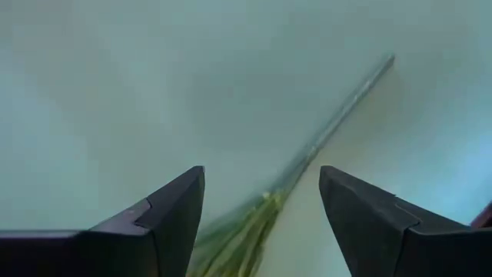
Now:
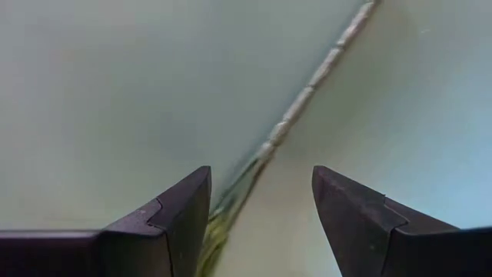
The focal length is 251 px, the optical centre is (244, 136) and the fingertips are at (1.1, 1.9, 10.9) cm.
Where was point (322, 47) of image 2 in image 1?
[348, 92]
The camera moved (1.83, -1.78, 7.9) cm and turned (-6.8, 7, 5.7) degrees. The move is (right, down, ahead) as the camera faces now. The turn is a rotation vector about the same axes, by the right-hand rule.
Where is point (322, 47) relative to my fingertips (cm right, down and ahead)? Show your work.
In image 1: (348, 92)
Lens distortion: small, but the parallax is too slight for a reliable depth
Estimated depth ≈ 9.2 cm
Right of the camera = (x − centre x) × depth / focal length = (322 − 244) × 9.2 / 251 = 2.9 cm
Down from the camera = (y − centre y) × depth / focal length = (47 − 136) × 9.2 / 251 = -3.3 cm
Offset = (right, down, depth) − fingertips = (2.9, -3.3, 9.2) − (1.1, 1.9, 10.9) = (1.8, -5.2, -1.7) cm
Would closing now pinch that exact spot? no
